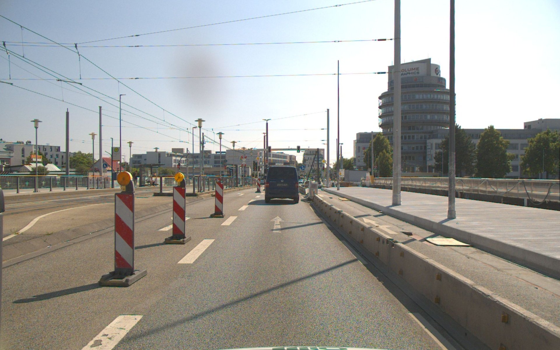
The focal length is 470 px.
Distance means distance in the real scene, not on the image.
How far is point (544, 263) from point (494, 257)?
127 centimetres

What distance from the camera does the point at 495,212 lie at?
53.8ft

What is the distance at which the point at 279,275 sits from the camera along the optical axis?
23.5 feet

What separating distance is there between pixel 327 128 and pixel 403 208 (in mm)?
42472

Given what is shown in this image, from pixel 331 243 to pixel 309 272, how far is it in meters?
3.19

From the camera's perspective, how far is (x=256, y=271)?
24.5 feet

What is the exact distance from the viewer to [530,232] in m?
11.2

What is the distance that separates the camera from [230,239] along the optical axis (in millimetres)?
11038

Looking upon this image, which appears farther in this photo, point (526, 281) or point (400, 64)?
point (400, 64)

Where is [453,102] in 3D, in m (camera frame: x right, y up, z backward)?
(5.35, 2.11, -14.90)

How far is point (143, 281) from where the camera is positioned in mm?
6665

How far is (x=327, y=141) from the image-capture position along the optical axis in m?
61.0

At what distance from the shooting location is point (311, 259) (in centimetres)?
851

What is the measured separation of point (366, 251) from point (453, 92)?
7.76m

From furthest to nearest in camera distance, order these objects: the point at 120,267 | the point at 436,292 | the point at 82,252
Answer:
the point at 82,252 → the point at 120,267 → the point at 436,292

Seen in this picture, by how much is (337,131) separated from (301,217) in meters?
29.9

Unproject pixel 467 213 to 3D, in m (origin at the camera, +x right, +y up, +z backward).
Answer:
(6.37, -1.37, -16.33)

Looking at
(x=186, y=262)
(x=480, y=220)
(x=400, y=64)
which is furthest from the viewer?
(x=400, y=64)

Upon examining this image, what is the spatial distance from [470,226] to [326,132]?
48948mm

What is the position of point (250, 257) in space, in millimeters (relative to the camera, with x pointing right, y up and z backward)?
(-644, -1510, -8798)

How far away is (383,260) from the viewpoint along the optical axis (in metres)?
7.95

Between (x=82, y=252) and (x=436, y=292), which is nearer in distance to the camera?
(x=436, y=292)

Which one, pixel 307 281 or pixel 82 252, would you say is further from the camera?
pixel 82 252
